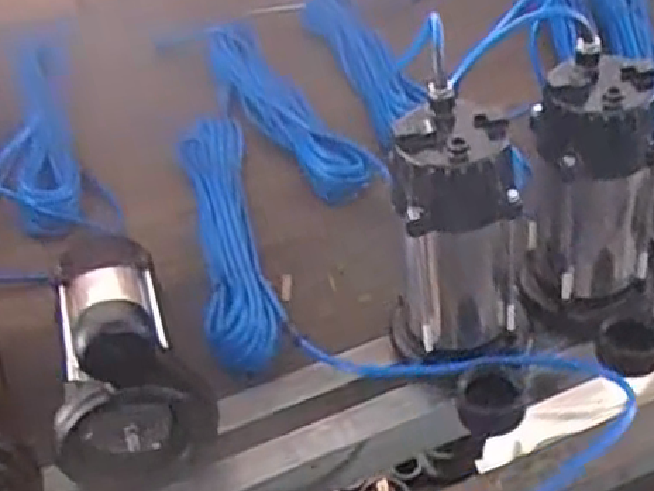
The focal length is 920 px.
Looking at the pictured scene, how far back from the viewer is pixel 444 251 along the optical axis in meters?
0.69

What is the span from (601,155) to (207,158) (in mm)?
440

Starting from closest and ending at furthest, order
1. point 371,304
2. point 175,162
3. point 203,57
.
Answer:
point 371,304 < point 175,162 < point 203,57

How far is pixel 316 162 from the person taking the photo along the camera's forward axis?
0.98 meters

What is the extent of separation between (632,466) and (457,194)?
0.873 ft

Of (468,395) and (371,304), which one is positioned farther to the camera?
(371,304)

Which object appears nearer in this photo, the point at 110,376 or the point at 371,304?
the point at 110,376

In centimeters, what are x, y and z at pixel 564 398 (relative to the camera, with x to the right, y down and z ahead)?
(19.1, 12.3, 72.8)

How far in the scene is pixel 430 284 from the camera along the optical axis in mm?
709

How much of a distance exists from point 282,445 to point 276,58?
0.71 meters

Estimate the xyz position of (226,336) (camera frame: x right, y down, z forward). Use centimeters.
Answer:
(-8.7, 7.9, 80.7)

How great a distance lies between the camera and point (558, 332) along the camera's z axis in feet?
2.53

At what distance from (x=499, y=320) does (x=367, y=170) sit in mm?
268

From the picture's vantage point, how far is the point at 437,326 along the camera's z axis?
743 millimetres

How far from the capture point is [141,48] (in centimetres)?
121.5

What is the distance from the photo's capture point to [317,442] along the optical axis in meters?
0.76

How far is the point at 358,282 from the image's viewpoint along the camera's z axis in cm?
88.9

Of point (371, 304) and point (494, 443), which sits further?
point (371, 304)

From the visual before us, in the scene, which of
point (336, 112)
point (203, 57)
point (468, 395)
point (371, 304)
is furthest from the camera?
point (336, 112)

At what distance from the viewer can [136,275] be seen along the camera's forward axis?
0.83m

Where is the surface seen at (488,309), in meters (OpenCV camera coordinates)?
(0.133, 0.053, 0.751)

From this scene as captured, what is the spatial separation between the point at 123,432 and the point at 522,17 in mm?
435

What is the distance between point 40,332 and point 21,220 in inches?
4.92
